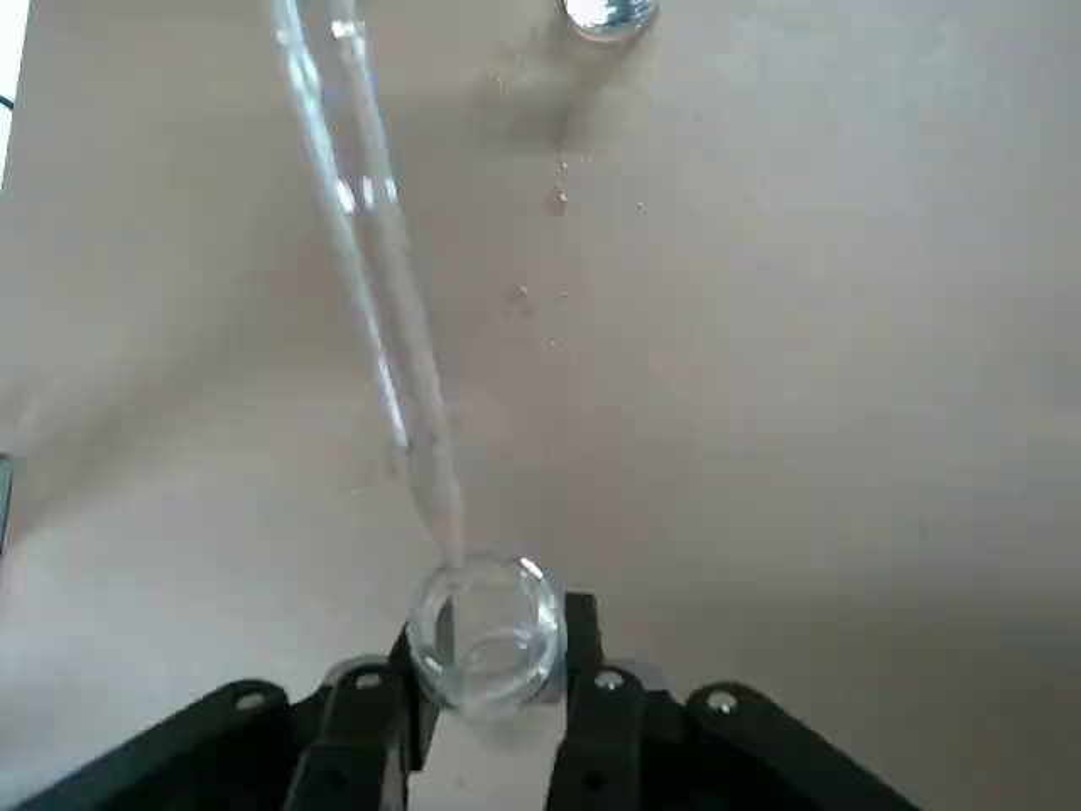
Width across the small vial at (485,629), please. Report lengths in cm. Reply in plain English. 3.0 centimeters, roughly.
